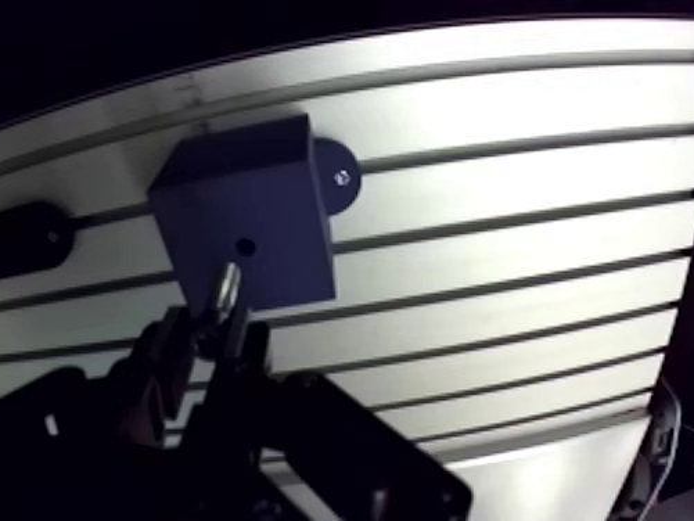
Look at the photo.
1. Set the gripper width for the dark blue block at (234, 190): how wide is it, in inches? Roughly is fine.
I'd say 3 in.
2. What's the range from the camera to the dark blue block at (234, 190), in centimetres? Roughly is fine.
23 cm.
